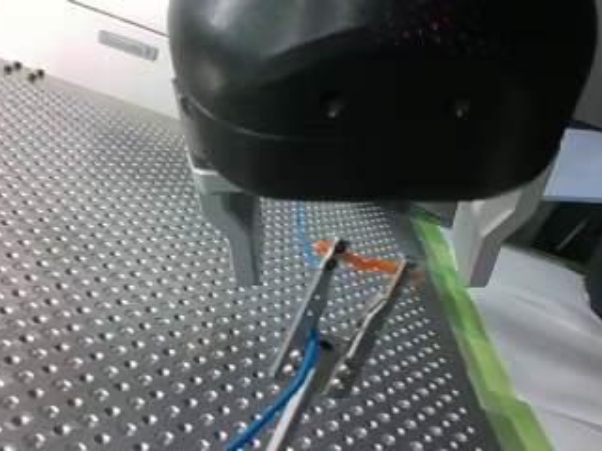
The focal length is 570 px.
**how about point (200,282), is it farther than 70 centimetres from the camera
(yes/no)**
no

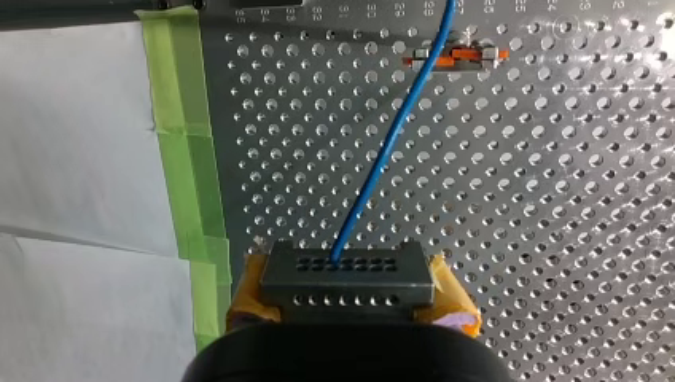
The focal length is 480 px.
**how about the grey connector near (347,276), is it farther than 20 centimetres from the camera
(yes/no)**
no

